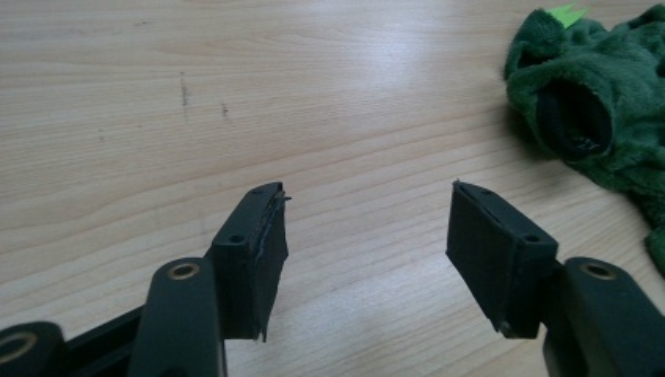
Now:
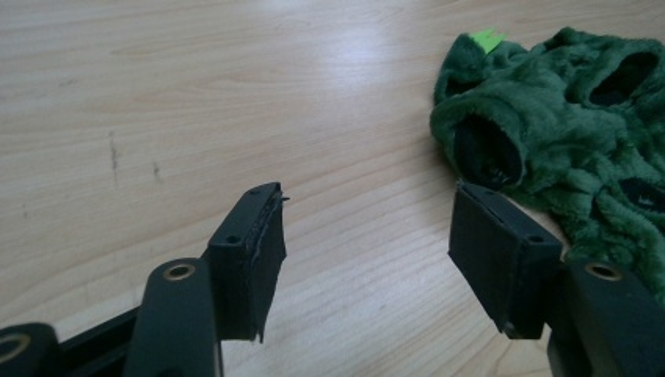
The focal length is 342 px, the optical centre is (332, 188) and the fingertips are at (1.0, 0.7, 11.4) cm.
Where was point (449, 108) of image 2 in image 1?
[531, 72]
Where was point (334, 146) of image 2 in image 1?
[402, 107]
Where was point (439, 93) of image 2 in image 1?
[512, 65]
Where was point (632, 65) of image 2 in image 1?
out of view
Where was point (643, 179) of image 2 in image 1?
out of view
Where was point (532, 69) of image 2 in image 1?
[620, 43]
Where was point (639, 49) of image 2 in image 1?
out of view
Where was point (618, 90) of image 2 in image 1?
out of view
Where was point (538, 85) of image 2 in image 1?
[629, 58]
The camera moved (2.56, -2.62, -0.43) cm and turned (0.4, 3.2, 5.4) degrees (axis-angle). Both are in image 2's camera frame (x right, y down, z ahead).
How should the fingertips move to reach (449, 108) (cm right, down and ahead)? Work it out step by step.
In image 1: (531, 72)
Lens distortion: small
Without the rotation = (531, 72) rotated by (-0.4, -3.2, -5.4) degrees = (495, 61)
Parallax in y = 61 - 108 = -47 px
Pixels from centre = 61 - 188 = -127 px
Depth = (focal length * move down - pixels from centre * move ahead) / parallax = (342 * (-2.62) - (-127) * (-0.43)) / (-47) = (-896.04 - 54.61) / (-47) = -950.65 / (-47) = 20.2 cm
Right of the camera = (x - centre x) * depth / focal length = (449 - 332) * 20.2 / 342 = 6.9 cm
Down from the camera = (y - centre y) * depth / focal length = (108 - 188) * 20.2 / 342 = -4.7 cm
From the fingertips = (right, down, depth) - fingertips = (6.9, -4.7, 20.2) - (1.0, 0.7, 11.4) = (5.9, -5.4, 8.8) cm
Between the fingers? no
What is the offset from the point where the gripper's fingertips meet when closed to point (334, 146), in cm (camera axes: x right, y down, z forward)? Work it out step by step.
In image 1: (402, 107)
Lens distortion: small
Without the rotation = (402, 107) rotated by (-0.4, -3.2, -5.4) degrees = (375, 105)
Parallax in x = 375 - 334 = 41 px
Pixels from centre = 375 - 332 = 43 px
Depth = (focal length * move right - pixels from centre * move ahead) / parallax = (342 * 2.56 - 43 * (-0.43)) / 41 = (875.52 - (-18.49)) / 41 = 894.01 / 41 = 21.8 cm
Right of the camera = (x - centre x) * depth / focal length = (334 - 332) * 21.8 / 342 = 0.1 cm
Down from the camera = (y - centre y) * depth / focal length = (146 - 188) * 21.8 / 342 = -2.7 cm
From the fingertips = (right, down, depth) - fingertips = (0.1, -2.7, 21.8) - (1.0, 0.7, 11.4) = (-0.9, -3.4, 10.4) cm
Between the fingers? no
